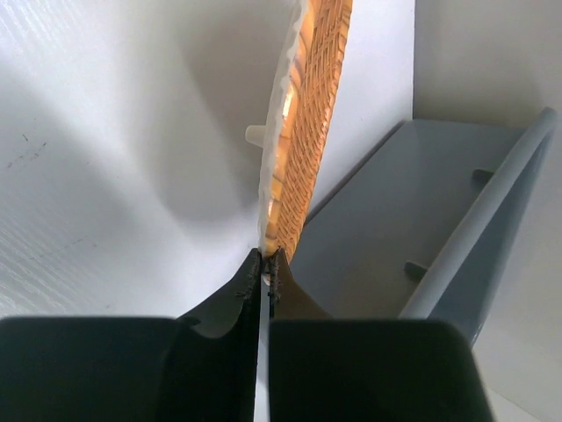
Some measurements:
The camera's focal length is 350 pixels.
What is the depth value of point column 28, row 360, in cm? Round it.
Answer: Roughly 3 centimetres.
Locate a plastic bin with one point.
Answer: column 457, row 264
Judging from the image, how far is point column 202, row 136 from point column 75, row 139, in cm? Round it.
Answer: Roughly 8 centimetres.
